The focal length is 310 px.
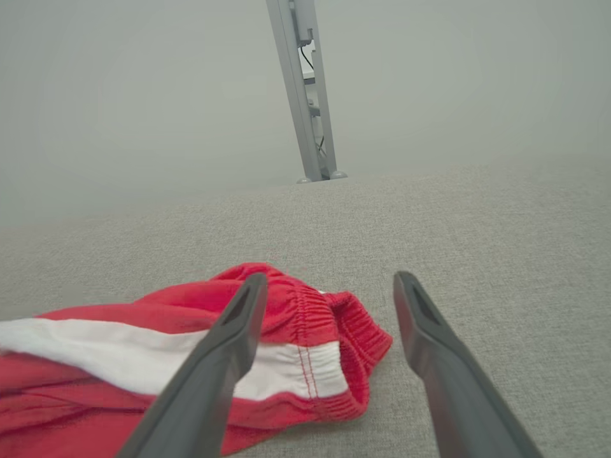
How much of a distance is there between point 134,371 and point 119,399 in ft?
0.082

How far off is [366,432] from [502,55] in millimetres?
645

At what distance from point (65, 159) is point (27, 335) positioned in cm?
67.3

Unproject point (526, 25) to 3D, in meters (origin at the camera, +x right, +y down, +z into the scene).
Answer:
(0.367, -0.341, 0.510)

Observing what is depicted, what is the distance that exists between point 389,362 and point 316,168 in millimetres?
563

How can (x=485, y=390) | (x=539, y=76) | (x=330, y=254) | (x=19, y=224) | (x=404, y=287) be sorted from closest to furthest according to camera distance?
(x=485, y=390) < (x=404, y=287) < (x=330, y=254) < (x=539, y=76) < (x=19, y=224)

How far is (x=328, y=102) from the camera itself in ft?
2.032

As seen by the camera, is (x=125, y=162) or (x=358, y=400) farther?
(x=125, y=162)

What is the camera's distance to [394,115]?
617 mm

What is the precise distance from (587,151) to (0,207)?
1.308m

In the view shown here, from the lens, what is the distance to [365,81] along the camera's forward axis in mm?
590

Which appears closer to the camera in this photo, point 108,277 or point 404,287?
point 404,287

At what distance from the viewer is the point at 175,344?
0.529 feet

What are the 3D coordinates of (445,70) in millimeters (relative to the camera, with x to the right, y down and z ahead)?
(250, -284, 563)

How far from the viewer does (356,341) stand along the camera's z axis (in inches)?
5.90

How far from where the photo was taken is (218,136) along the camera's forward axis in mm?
656

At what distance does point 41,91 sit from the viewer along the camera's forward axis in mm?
623

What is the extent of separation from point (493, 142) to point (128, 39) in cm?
70.0

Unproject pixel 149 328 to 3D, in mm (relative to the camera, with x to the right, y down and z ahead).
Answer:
(-82, 53, 167)

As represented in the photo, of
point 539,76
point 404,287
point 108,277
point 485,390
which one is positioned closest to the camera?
point 485,390

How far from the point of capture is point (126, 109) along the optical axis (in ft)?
2.087

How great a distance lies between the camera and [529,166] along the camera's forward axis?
1.098 ft

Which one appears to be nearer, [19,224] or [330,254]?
[330,254]
